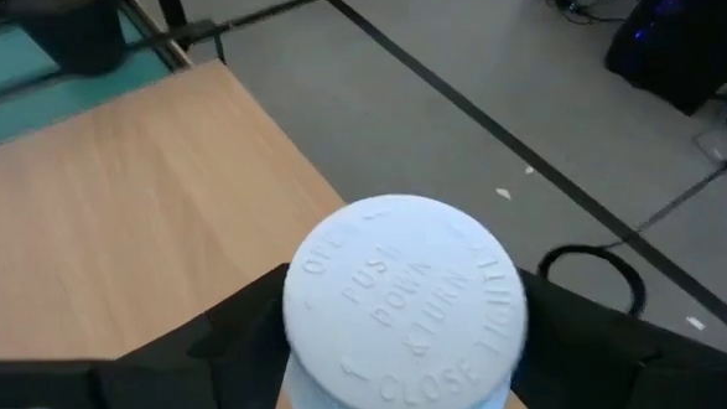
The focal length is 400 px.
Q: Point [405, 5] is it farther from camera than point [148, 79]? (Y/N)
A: Y
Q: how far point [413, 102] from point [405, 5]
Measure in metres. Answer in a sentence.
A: They're about 0.72 m apart.
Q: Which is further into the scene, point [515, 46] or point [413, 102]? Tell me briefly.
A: Farther: point [515, 46]
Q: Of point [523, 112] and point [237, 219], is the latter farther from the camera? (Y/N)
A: N
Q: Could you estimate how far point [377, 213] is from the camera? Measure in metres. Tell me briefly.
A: Roughly 0.09 m from the viewpoint.
